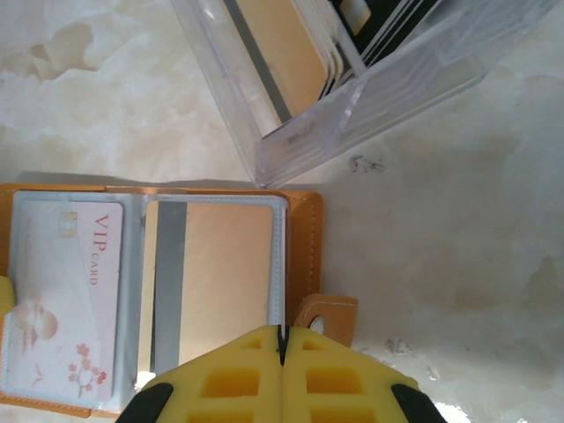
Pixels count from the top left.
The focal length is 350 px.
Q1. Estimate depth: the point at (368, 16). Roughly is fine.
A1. 4 inches

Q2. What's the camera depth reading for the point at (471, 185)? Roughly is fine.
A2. 5 inches

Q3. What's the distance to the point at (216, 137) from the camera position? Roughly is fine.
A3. 6 inches

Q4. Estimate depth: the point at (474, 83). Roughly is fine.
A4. 5 inches

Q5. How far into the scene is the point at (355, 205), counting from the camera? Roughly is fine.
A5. 5 inches

